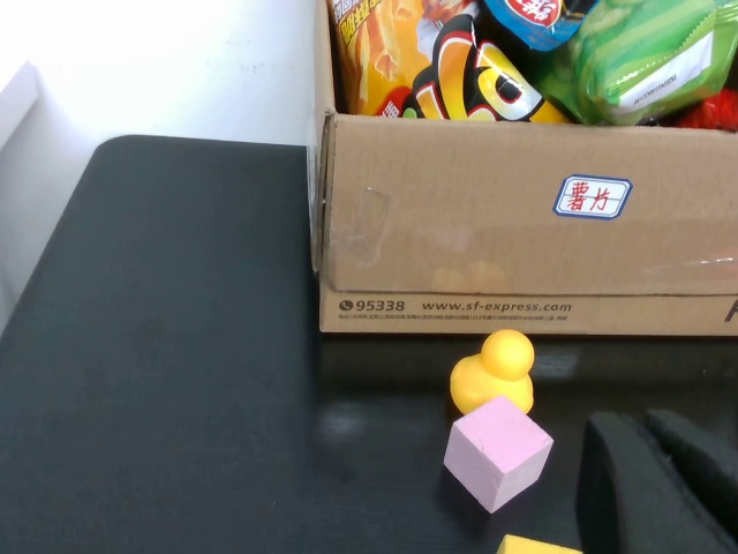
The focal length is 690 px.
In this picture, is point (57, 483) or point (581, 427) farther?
point (581, 427)

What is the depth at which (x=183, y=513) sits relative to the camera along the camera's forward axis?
340 millimetres

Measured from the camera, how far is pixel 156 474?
35.5 cm

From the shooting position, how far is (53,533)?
1.069 feet

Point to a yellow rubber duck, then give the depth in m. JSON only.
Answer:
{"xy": [492, 371], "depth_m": 0.395}

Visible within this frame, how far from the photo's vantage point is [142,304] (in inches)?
17.81

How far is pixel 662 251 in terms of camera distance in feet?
1.362

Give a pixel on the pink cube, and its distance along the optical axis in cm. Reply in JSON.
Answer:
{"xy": [498, 451], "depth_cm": 34.4}

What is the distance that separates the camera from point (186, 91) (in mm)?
605

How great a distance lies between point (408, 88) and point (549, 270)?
5.38 inches

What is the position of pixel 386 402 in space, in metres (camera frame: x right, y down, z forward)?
(0.013, 0.068, 0.406)

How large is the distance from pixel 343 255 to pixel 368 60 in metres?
0.126

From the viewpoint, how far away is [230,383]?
16.00 inches

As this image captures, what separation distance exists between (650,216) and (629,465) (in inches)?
13.20

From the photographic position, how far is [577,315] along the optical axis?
0.452 metres

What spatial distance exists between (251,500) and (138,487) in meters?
0.056

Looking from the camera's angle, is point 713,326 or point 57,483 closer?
point 57,483

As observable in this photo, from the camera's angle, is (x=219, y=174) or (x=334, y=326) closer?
(x=334, y=326)

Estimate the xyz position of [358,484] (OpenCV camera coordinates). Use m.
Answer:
(-0.004, 0.102, 0.361)

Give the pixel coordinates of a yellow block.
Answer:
(540, 545)
